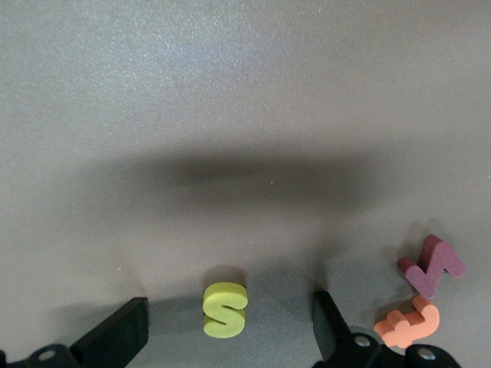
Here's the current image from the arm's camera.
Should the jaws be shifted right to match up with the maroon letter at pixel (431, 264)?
Yes
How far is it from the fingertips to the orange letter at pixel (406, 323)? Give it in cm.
9.1 cm
